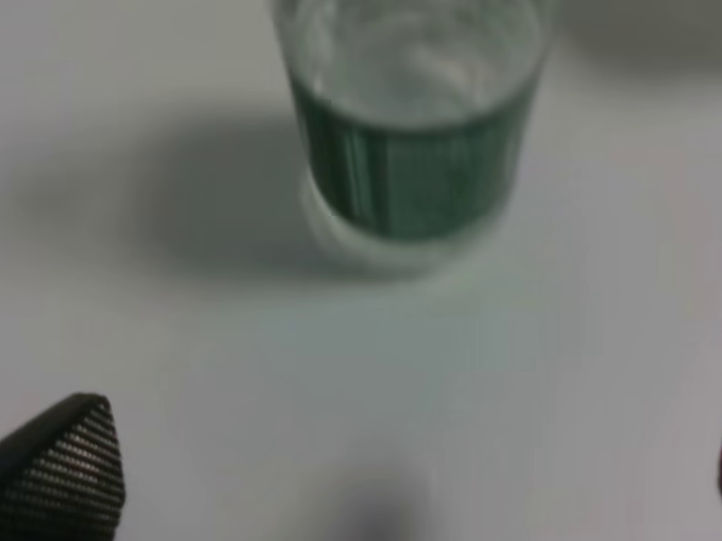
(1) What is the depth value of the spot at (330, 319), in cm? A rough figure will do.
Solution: 18
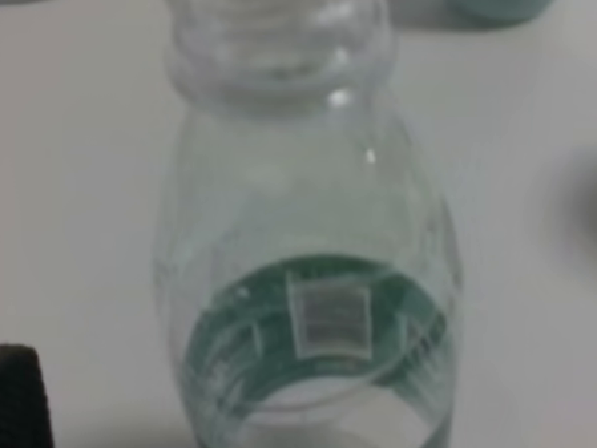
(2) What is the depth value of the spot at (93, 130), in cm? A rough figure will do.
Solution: 33
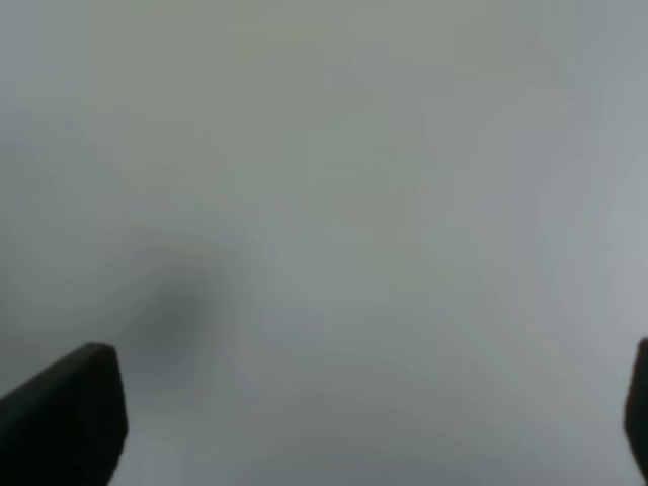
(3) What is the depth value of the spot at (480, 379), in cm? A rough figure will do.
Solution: 26
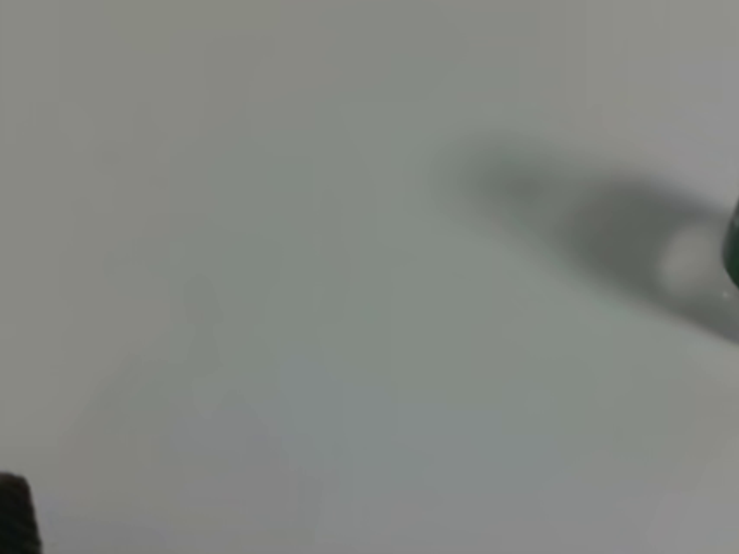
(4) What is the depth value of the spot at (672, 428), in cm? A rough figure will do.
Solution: 37
